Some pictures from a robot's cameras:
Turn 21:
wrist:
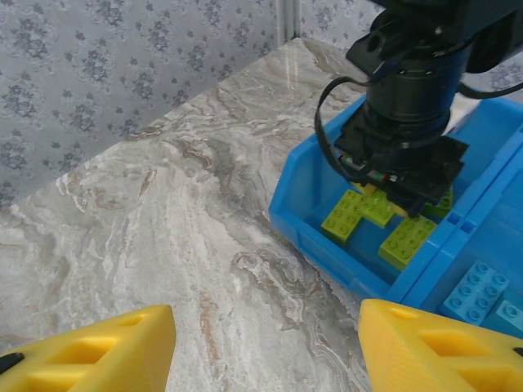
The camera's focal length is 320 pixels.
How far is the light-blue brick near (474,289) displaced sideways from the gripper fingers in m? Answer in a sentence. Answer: The side-to-side move that centers the gripper on the light-blue brick near (474,289) is 0.199 meters to the right.
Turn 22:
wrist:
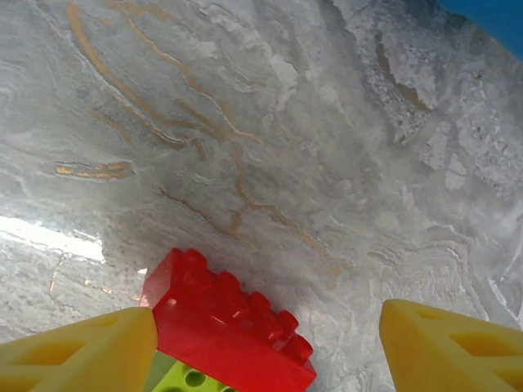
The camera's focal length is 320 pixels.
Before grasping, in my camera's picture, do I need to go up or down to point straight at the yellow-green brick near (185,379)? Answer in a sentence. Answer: In the wrist camera frame, the gripper points at the yellow-green brick near (185,379) by going down.
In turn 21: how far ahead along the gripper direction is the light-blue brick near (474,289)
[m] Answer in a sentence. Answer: In the gripper's forward direction, the gap from the tips to the light-blue brick near (474,289) measures 0.161 meters.
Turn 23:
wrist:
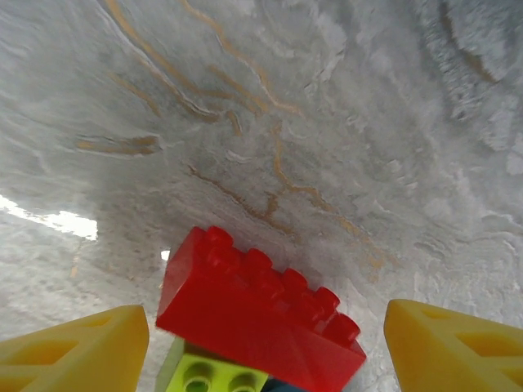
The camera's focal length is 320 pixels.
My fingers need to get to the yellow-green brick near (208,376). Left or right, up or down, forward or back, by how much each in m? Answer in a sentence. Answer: In the tool frame, the yellow-green brick near (208,376) is offset from the fingertips by 0.019 meters to the left, 0.026 meters down and 0.001 meters back.
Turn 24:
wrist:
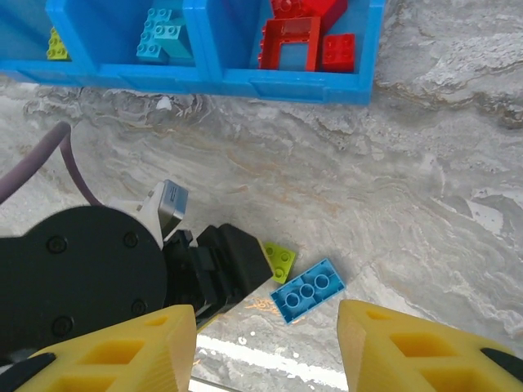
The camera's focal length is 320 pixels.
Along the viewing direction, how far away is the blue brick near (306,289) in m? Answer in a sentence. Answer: From the viewpoint of this photo, the blue brick near (306,289) is 0.297 meters away.
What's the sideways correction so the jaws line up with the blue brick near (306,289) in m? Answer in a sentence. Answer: The lateral offset of the blue brick near (306,289) from the gripper fingertips is 0.041 meters to the right.
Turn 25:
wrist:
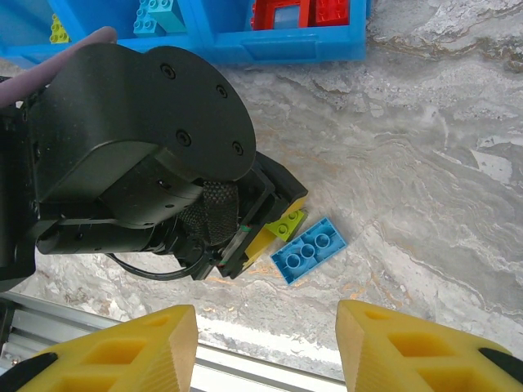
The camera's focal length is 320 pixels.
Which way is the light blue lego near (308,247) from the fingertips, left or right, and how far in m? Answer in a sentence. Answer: The lateral shift required before the jaws line up with the light blue lego near (308,247) is 0.041 meters to the right.
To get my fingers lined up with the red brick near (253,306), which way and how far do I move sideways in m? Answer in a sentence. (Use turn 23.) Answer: The lateral shift required before the jaws line up with the red brick near (253,306) is 0.004 meters to the left.
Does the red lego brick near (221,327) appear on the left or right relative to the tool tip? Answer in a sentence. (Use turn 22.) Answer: To reach the red lego brick near (221,327), the hand has to go left.
